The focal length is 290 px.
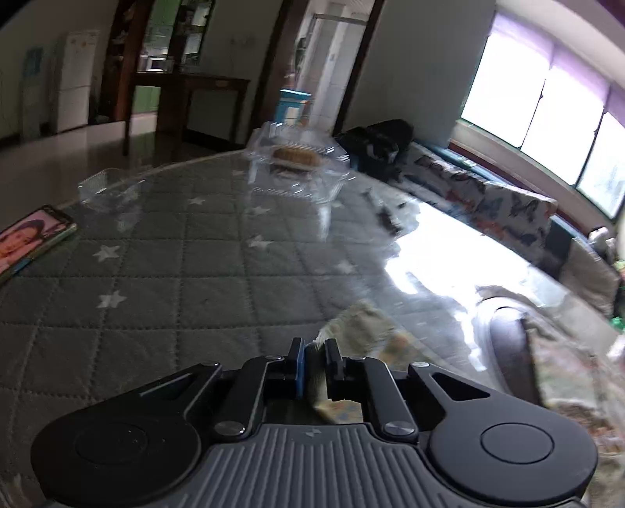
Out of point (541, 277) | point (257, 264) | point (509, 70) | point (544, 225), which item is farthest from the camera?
point (509, 70)

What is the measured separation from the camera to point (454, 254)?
40.7 centimetres

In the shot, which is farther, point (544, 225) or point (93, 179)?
point (544, 225)

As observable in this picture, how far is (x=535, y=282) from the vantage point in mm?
442

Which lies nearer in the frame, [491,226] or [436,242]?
[436,242]

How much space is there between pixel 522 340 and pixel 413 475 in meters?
0.335

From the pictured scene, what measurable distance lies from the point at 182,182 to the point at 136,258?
6.96 inches

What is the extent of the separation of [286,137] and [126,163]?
239.7cm

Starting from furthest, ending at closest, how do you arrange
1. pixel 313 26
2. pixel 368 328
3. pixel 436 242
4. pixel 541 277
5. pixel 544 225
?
pixel 313 26 → pixel 544 225 → pixel 541 277 → pixel 436 242 → pixel 368 328

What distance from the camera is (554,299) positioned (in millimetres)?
416

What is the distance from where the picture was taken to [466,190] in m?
1.633

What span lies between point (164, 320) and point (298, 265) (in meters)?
0.134

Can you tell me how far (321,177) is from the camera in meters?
0.387

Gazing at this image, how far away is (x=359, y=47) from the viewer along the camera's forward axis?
1674 millimetres

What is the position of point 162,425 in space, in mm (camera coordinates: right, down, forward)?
(-36, 36, 56)

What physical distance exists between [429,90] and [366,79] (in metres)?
0.467

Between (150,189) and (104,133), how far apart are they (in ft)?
12.216

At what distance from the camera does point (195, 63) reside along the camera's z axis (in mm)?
2091

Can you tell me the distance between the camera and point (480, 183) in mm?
1593

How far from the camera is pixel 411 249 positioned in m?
0.370

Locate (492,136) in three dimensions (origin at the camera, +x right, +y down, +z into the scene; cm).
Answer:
(162.8, -126.9, 208.5)

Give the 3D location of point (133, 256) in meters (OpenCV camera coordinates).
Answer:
(-0.159, -0.016, 0.219)

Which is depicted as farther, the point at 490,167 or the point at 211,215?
the point at 490,167
